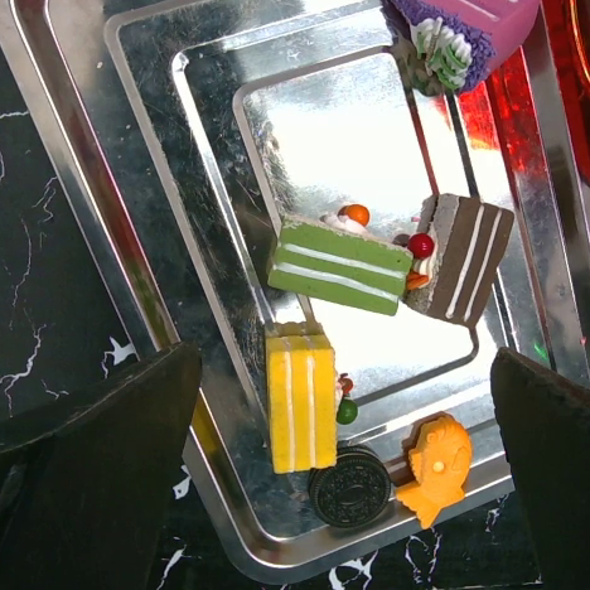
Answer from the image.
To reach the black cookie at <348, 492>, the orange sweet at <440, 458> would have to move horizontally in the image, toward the left.
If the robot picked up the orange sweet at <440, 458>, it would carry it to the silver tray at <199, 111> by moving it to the left in the frame.
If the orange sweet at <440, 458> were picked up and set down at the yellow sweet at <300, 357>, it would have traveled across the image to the left.
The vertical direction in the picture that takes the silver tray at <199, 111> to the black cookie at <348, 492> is down.
